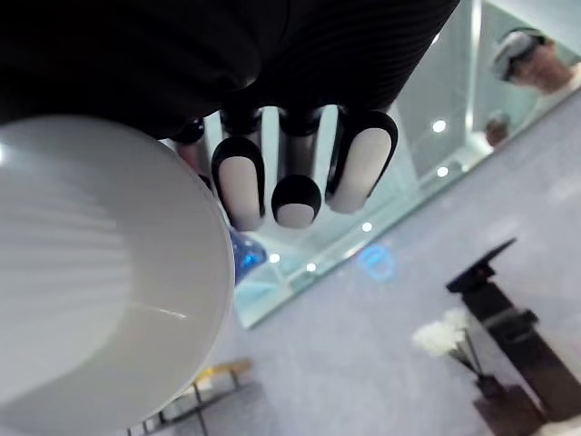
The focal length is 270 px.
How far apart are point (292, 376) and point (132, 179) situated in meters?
0.554

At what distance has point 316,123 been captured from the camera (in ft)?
0.299

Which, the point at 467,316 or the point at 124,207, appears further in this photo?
the point at 467,316

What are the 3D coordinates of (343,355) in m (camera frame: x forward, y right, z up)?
(0.479, 0.106, -0.224)

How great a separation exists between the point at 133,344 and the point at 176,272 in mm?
20

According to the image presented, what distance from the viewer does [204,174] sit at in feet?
0.366

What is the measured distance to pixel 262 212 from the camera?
0.101 m

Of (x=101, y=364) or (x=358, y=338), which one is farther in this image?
(x=358, y=338)

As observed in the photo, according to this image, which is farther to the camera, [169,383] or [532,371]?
[532,371]

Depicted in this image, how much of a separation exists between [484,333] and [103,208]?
0.465 meters

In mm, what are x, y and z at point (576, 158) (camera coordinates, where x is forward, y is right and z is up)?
(366, 401, 94)

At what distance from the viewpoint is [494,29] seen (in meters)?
0.457

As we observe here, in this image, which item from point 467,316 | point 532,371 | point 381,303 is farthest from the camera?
point 381,303

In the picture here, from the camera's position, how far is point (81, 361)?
64 mm

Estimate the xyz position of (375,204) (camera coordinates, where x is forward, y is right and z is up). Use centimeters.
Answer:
(50.5, 17.0, 4.2)

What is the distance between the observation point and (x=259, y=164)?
90 millimetres

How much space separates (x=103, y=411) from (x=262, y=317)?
1.759ft

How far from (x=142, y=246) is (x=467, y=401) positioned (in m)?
0.478

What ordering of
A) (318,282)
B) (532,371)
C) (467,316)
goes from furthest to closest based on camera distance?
1. (318,282)
2. (467,316)
3. (532,371)

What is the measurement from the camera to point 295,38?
0.063 m

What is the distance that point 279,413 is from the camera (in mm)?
526

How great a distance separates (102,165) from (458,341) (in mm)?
418

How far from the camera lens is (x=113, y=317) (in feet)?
0.209
